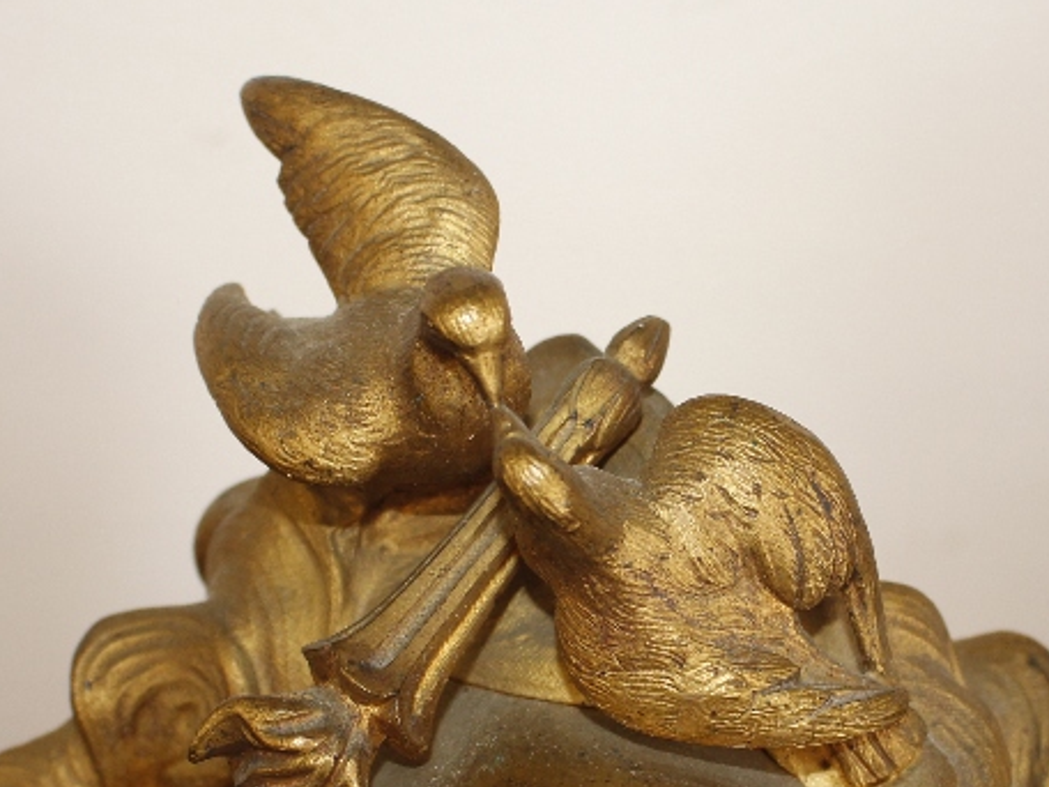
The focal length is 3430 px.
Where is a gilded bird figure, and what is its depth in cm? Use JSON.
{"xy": [383, 318], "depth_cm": 42.5}
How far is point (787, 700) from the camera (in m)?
0.416
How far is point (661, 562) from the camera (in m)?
0.410
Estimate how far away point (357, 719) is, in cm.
41.6
